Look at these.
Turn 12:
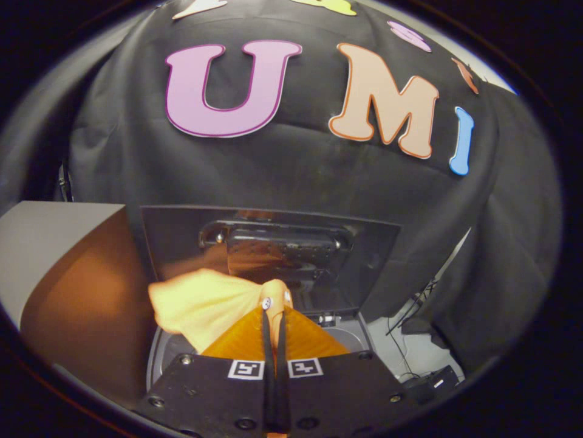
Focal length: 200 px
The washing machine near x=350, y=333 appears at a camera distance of 29 cm.
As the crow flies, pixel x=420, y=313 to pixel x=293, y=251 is 115 cm.
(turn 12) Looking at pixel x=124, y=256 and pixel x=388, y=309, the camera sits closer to pixel x=124, y=256.
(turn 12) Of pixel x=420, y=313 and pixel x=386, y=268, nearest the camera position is pixel x=386, y=268.
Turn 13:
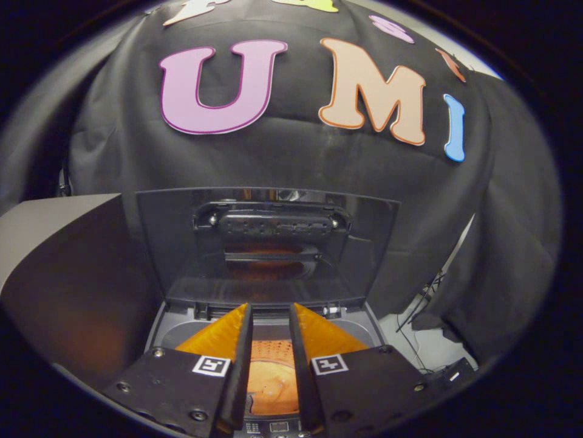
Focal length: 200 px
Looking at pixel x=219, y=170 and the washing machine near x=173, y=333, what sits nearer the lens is the washing machine near x=173, y=333.
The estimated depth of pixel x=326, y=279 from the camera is 29 cm.
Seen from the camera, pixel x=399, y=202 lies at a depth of 25 cm.
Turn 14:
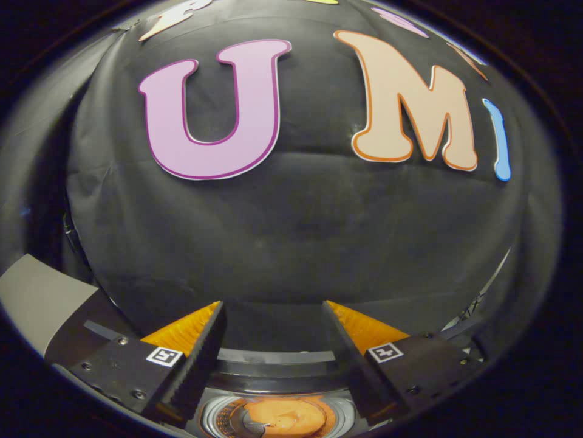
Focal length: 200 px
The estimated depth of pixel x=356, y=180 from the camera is 30 cm.
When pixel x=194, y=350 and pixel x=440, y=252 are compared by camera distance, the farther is pixel x=440, y=252.
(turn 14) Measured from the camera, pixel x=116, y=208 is 35 cm away.
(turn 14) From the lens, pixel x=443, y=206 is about 31 cm away.
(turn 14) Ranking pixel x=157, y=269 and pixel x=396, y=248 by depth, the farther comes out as pixel x=157, y=269.
